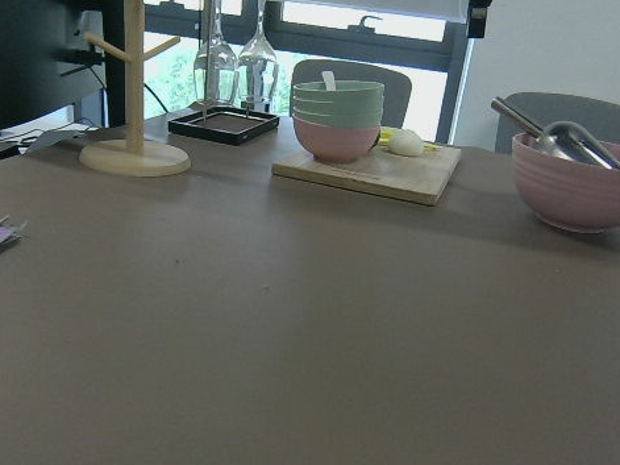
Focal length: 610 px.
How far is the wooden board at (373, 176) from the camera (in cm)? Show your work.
Physical size ≈ 23.2 cm
Endpoints: (295, 178), (449, 175)
Apparent size = √((449 − 295)² + (178 − 175)²) = 154 px
Depth = focal length × physical size / apparent size = 610 × 23.2 / 154 = 91.9 cm
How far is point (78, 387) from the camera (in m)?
0.380
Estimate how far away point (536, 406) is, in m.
0.416
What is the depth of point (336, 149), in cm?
87.0
